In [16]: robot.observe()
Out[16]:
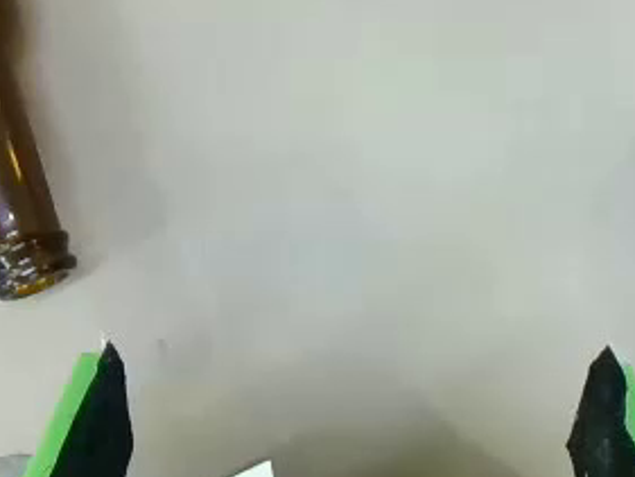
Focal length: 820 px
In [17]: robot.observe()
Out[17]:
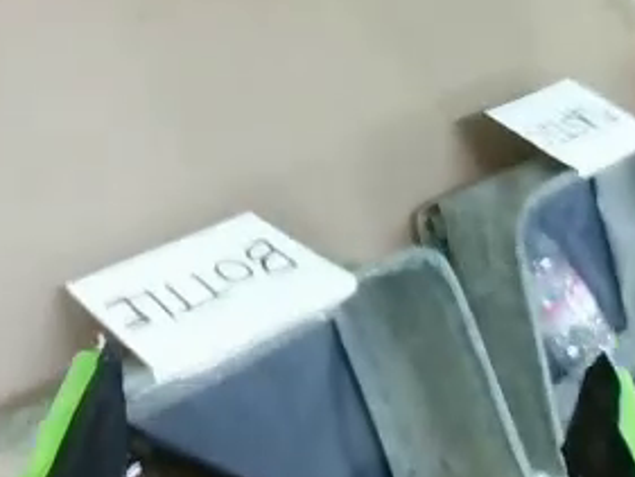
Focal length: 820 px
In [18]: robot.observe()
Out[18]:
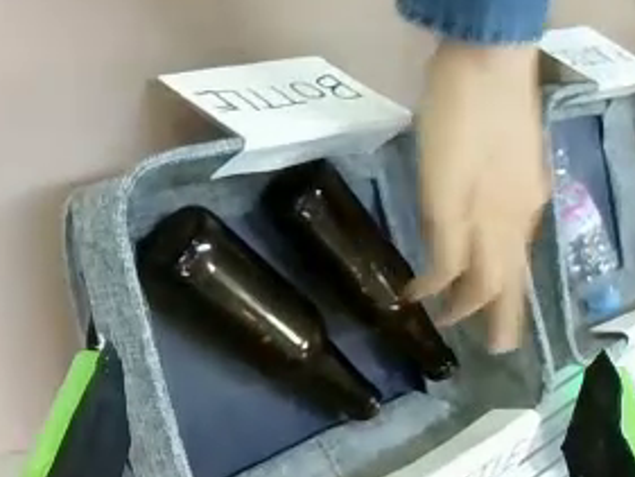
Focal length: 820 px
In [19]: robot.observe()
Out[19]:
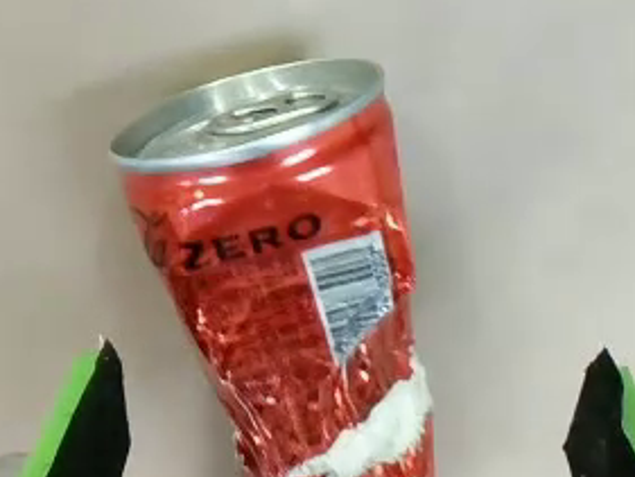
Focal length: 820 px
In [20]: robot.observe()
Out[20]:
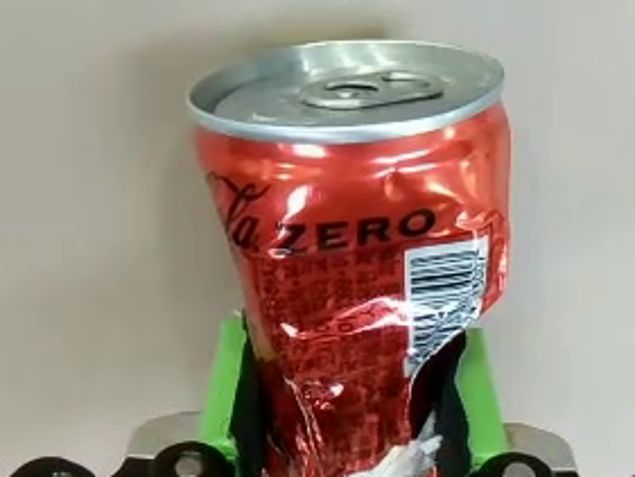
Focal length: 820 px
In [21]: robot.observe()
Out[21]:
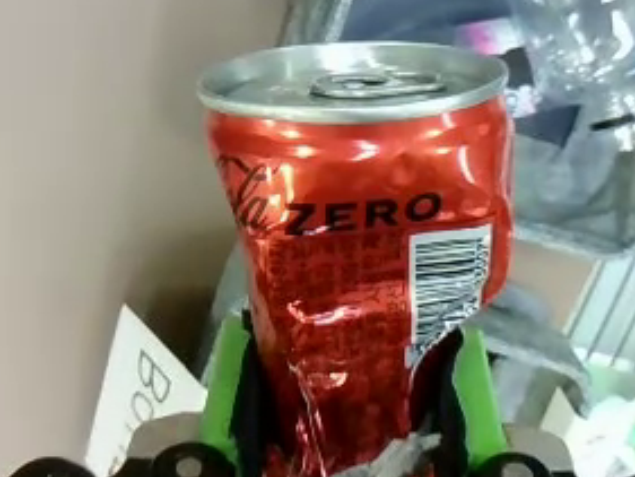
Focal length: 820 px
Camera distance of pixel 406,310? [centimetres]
12.7 centimeters.
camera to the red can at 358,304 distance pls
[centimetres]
12.7 centimeters.
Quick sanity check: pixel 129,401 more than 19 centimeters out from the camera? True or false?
True.
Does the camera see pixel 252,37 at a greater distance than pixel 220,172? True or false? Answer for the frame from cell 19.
True.
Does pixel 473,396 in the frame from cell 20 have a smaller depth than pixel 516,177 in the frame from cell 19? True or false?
True.
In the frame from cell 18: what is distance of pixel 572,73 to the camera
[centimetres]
64.4 centimeters.
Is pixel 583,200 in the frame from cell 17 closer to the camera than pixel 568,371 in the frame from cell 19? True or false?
False.
